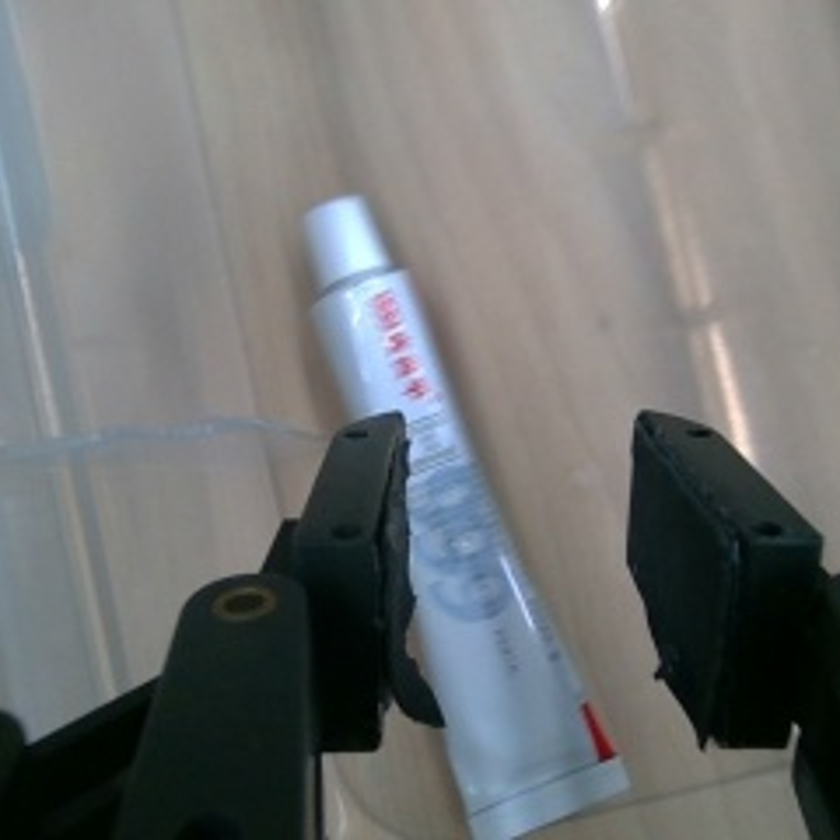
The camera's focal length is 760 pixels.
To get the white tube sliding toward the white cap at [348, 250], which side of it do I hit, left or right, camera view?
right

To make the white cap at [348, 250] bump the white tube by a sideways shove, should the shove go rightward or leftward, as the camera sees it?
rightward

